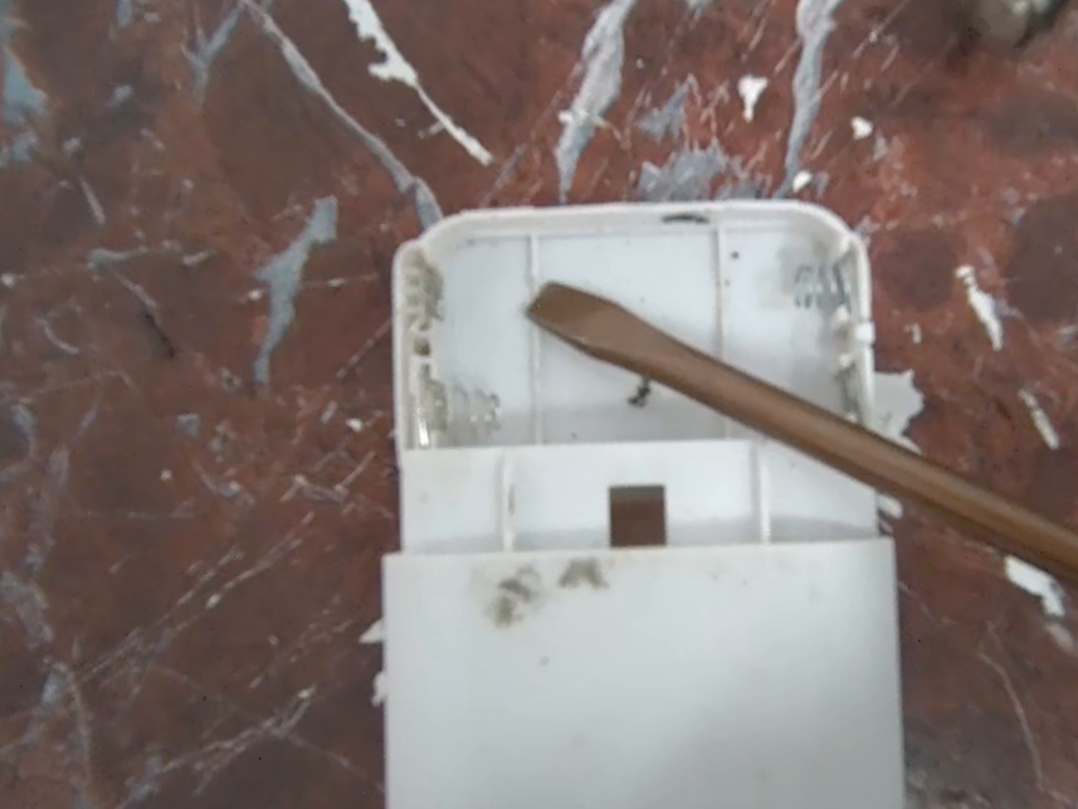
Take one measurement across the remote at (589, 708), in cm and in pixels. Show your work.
True span ≈ 5.2 cm
Edges: (383, 714), (900, 700)
Span in pixels = sqrt((900 - 383)^2 + (714 - 700)^2) = 517 px
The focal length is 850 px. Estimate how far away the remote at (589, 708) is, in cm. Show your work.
Distance from the camera = focal length * true span / span in pixels = 850 * 5.2 / 517 = 8.5 cm
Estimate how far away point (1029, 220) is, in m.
0.10
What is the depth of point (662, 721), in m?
0.08
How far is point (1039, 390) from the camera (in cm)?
10.3
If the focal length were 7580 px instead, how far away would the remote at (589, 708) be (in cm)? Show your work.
Distance from the camera = focal length * true span / span in pixels = 7580 * 5.2 / 517 = 76.2 cm
